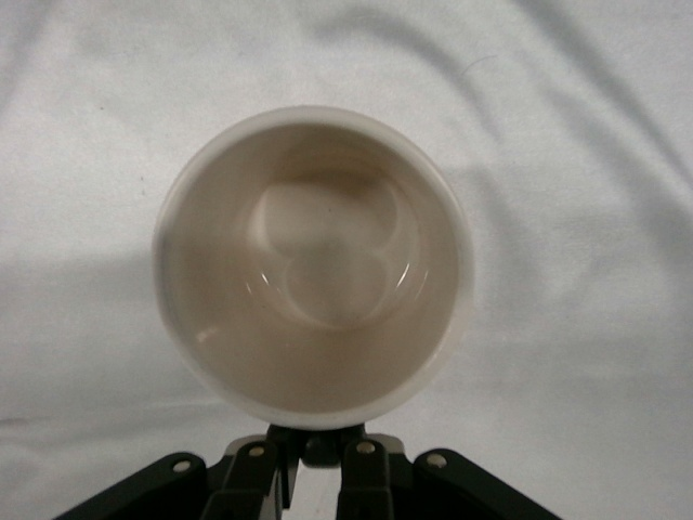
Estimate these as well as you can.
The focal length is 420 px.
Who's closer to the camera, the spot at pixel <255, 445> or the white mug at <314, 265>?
The spot at pixel <255, 445>, it seems.
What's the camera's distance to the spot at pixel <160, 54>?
The spot at pixel <160, 54> sits about 9.3 inches away.
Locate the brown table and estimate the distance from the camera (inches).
The camera can't see the brown table from here.
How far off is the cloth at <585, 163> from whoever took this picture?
The cloth at <585, 163> sits about 8.9 inches away.
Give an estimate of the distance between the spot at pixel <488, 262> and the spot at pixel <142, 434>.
I get 9.5 inches.
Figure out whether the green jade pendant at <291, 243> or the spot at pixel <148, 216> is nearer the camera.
I can't see the green jade pendant here.
